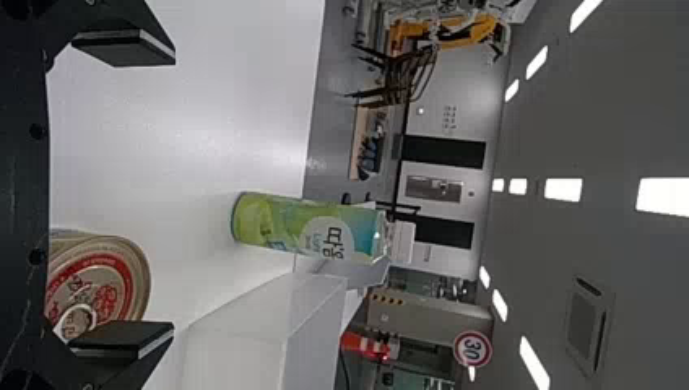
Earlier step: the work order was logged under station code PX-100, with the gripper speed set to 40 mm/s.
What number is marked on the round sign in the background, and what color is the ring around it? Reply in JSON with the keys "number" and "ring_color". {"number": 30, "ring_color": "red"}
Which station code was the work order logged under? The work order was logged under station code PX-100.
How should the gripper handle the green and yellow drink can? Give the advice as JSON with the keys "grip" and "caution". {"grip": "Close the jaws gently around the sides of the can", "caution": "Avoid squeezing hard, since the thin wall could dent, and keep it upright in case it is open"}
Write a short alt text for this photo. A sideways view past a black gripper shows a colorful drink can and a round tin on a white table in a large indoor space.
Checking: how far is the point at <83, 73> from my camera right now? That's 18.7 cm.
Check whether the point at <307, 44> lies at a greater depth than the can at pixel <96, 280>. yes
